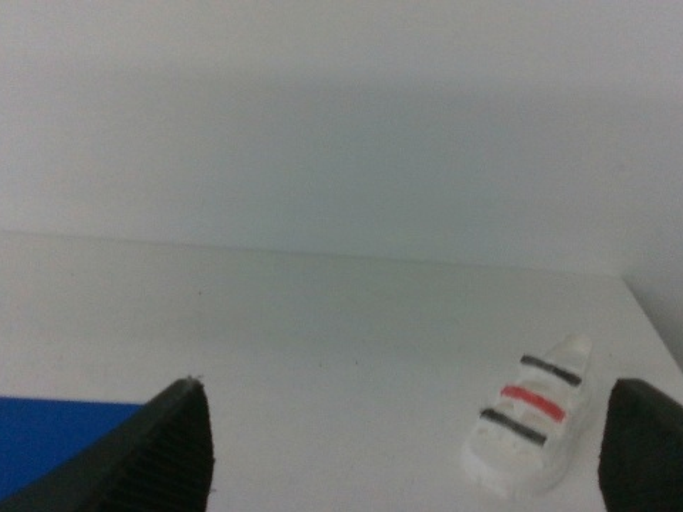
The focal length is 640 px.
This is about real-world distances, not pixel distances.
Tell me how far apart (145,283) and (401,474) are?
307 millimetres

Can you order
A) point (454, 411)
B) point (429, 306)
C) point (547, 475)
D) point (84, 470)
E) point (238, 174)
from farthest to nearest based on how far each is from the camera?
point (238, 174) > point (429, 306) > point (454, 411) > point (547, 475) > point (84, 470)

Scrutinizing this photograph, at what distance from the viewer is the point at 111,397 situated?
43.6 cm

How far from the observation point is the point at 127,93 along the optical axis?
613 millimetres

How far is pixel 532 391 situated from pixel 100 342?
12.43 inches

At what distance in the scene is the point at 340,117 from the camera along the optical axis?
60.3 cm

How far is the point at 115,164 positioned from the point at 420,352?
1.174ft

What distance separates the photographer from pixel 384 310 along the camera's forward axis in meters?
0.558

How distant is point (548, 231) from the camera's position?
63.2 cm

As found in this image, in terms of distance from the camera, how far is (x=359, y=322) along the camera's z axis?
0.539m

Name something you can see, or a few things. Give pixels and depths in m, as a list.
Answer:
- shoe (531, 418): 0.382 m
- mat (17, 448): 0.386 m

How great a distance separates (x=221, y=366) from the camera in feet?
1.548

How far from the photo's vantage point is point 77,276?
22.79 inches

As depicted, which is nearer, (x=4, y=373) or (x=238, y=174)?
(x=4, y=373)

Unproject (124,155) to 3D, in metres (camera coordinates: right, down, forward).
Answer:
(-0.211, -0.098, 0.641)

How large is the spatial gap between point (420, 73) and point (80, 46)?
1.013 ft

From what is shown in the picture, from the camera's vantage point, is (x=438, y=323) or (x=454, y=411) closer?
(x=454, y=411)

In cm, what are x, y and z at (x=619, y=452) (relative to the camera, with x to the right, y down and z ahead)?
(4.8, 3.4, 11.0)
